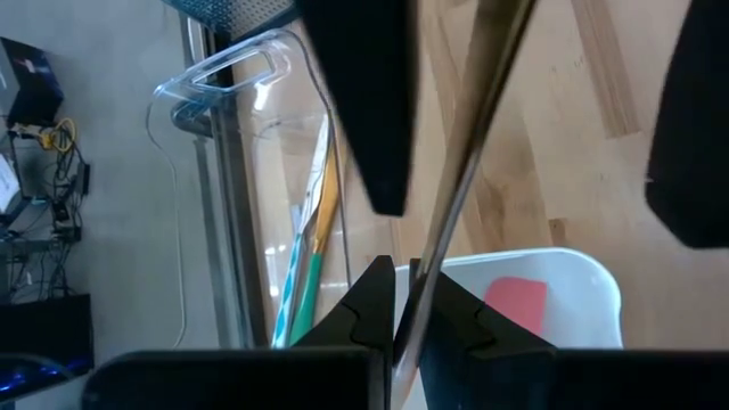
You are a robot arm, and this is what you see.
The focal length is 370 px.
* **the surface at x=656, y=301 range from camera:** 22 cm
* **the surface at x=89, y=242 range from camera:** 218 cm
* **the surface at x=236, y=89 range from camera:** 39 cm
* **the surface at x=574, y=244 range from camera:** 24 cm
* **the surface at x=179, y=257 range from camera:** 178 cm
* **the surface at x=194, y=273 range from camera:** 172 cm
